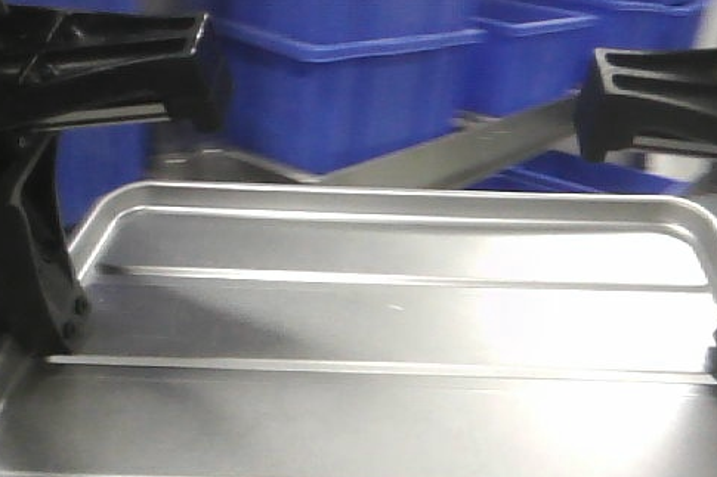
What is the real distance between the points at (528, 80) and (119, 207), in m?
1.04
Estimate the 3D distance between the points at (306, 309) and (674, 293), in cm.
13.0
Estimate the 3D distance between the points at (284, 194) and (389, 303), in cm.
7.2
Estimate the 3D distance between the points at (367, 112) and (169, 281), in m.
0.67
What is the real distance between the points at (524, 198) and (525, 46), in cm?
100.1
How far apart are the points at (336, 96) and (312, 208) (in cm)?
62.6
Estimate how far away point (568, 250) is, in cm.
27.6
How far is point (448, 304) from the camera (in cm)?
24.9
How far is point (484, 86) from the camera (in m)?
1.06
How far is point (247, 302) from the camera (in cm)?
24.4
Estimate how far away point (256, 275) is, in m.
0.26
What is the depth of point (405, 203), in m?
0.29
